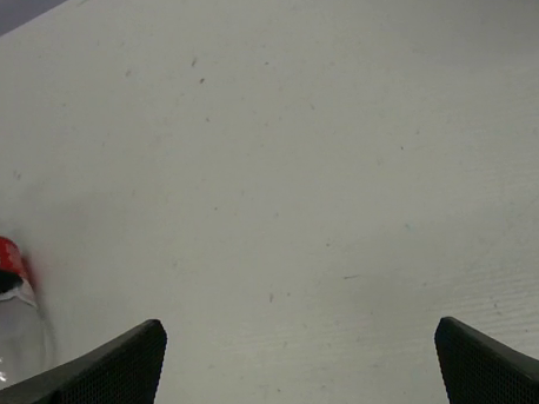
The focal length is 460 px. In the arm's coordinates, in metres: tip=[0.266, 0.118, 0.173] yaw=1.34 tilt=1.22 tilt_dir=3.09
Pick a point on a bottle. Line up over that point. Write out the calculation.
Bottle: at (1, 331)
Where the gripper would land: (417, 363)
Gap right in the image ≈ -0.338 m
Gap up in the image ≈ 0.037 m
Image right, in the arm's axes = (cos(yaw), sin(yaw)) = (cos(1.34), sin(1.34)) = (0.229, 0.973)
Image up, in the arm's axes = (-sin(yaw), cos(yaw)) = (-0.973, 0.229)
Move = gap right * image right + gap up * image up = -0.338 * (0.229, 0.973) + 0.037 * (-0.973, 0.229) = (-0.113, -0.320) m
Goal = tip + move = (0.266, 0.118) + (-0.113, -0.320) = (0.153, -0.202) m
Distance to move = sqrt((-0.113)^2 + (-0.320)^2) = 0.339 m
Already lined up (within 0.02 m)? 0.339 >= 0.02, so no
